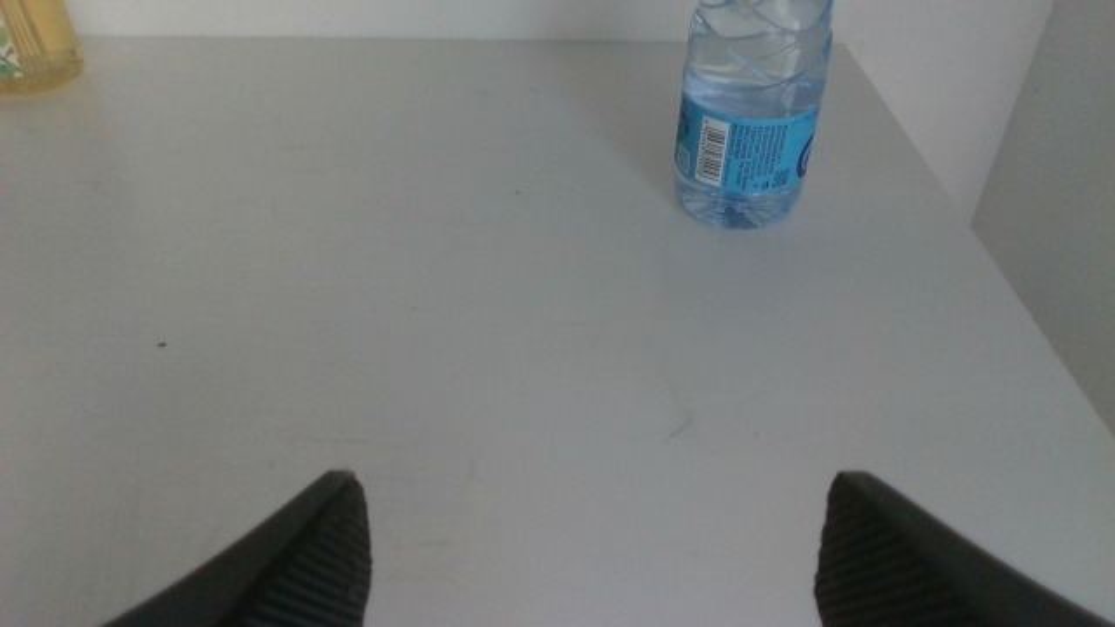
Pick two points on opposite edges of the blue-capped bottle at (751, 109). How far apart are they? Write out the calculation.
Real size ≈ 6.2 cm
Edges: (681, 99), (815, 119)
Apparent size = √((815 - 681)² + (119 - 99)²) = 135 px
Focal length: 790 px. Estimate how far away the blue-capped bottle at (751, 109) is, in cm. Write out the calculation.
Depth = focal length · real size / apparent size = 790 · 6.2 / 135 = 36.3 cm
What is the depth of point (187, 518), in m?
0.262
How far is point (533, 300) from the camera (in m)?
0.353
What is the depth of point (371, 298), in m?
0.353
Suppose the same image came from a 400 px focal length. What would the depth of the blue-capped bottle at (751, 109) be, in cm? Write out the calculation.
Depth = focal length · real size / apparent size = 400 · 6.2 / 135 = 18.4 cm
